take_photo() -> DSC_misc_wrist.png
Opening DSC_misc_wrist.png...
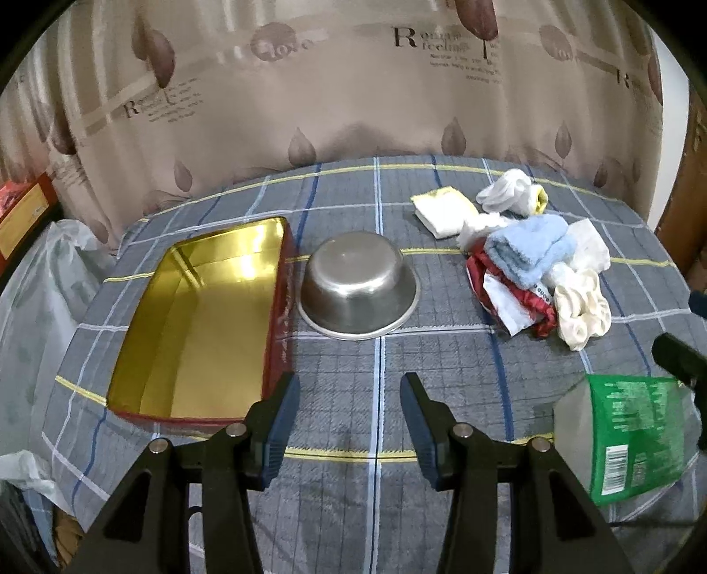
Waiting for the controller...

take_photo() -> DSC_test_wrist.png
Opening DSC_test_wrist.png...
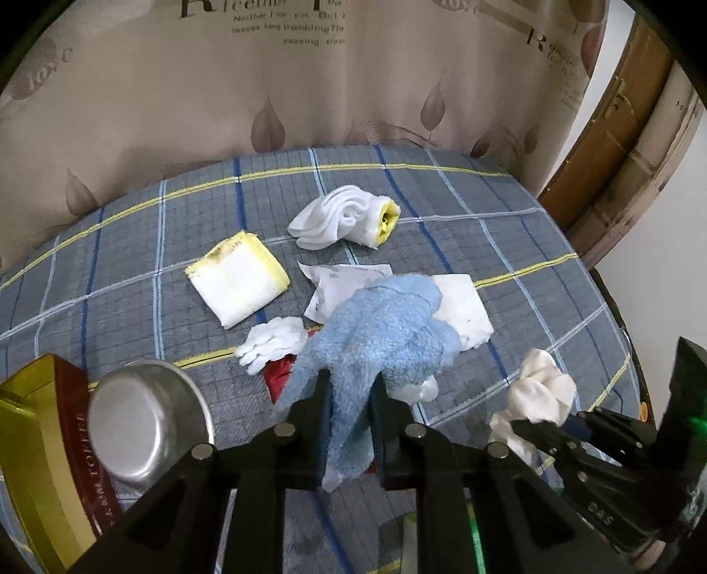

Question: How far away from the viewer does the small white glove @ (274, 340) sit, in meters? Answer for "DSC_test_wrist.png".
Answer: About 0.171 m.

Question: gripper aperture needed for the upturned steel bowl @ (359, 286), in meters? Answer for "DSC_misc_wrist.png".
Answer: Roughly 0.115 m.

